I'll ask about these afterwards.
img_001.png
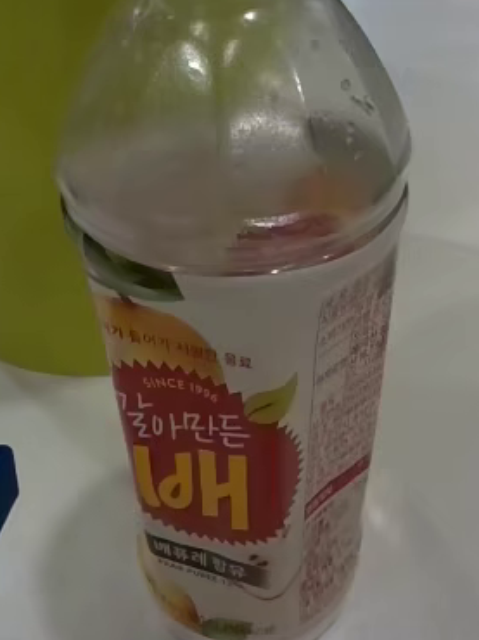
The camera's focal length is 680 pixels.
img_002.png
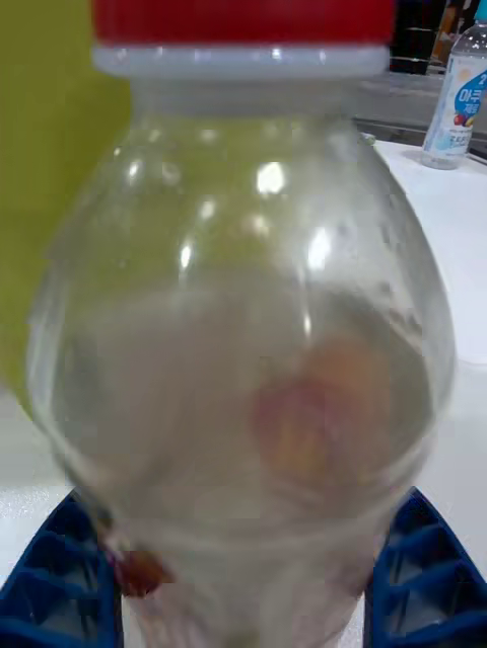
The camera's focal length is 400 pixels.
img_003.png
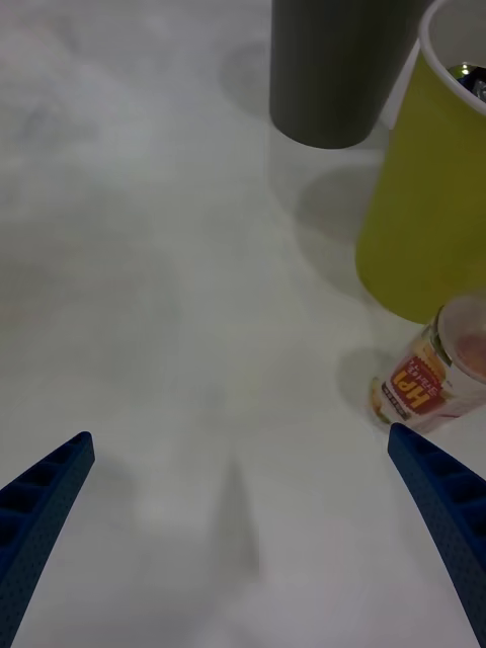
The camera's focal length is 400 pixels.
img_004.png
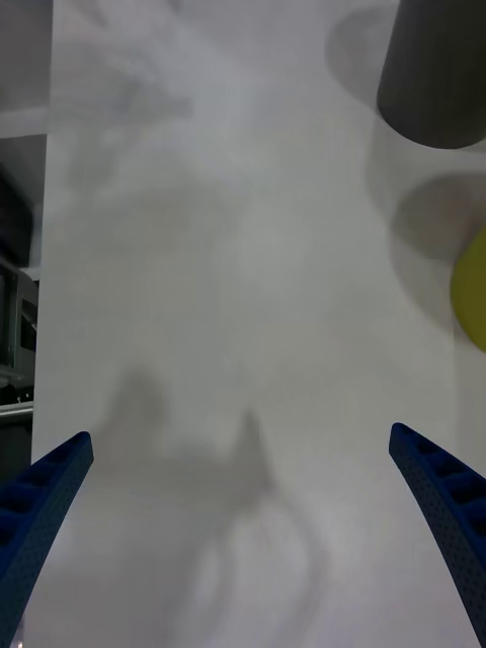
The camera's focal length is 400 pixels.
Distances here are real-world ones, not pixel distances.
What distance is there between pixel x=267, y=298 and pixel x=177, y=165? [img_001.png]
Estimated: 3 cm.
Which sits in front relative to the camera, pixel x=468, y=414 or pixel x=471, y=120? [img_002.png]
It looks like pixel x=468, y=414 is nearer.
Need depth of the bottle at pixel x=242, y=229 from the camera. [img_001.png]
11 cm or so.
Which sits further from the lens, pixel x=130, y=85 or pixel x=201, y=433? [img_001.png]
The farther one is pixel x=201, y=433.
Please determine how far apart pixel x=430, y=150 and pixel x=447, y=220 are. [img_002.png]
Straight line: 22 cm.
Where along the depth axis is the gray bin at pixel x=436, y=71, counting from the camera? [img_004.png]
41 cm, roughly.
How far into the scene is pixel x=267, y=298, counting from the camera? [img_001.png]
The camera is 11 cm from pixel x=267, y=298.
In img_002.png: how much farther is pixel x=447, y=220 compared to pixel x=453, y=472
26 cm more distance.
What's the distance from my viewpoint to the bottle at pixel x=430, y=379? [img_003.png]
It's about 28 cm away.
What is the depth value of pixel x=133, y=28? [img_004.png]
It's roughly 55 cm from the lens.
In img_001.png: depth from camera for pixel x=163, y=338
It's roughly 13 cm from the lens.
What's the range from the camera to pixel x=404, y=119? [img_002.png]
About 383 cm from the camera.
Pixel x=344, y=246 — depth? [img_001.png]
I'd estimate 11 cm.
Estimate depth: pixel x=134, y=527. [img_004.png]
33 cm or so.
